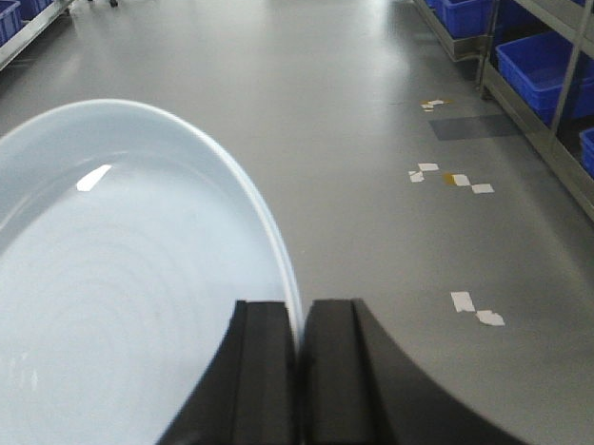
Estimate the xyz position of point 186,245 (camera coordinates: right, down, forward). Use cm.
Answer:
(-4.0, 0.8, 17.0)

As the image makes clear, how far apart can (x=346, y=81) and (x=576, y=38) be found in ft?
3.972

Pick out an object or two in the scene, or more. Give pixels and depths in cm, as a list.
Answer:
- glossy pale bluish-white round plate (116, 279): 18.3 cm
- grey floor (373, 136): 199.4 cm

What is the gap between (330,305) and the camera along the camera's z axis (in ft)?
0.363

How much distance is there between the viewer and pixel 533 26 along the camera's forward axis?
2131 mm

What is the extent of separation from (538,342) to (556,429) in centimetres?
22.0

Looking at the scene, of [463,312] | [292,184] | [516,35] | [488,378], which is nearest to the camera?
[488,378]

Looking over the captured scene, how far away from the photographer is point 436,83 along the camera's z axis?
7.604 feet

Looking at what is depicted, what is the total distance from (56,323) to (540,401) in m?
1.180

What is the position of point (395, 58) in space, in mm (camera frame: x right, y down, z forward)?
(544, -909, 2584)

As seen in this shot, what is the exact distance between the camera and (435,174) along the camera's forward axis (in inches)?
69.16

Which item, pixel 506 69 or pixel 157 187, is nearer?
pixel 157 187

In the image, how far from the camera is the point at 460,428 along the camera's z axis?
69 millimetres

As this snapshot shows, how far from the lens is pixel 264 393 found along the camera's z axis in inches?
3.33

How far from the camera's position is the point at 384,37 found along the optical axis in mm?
2827

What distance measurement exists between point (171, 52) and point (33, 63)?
881mm

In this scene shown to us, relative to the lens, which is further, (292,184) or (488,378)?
(292,184)

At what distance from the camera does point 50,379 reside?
0.169 m
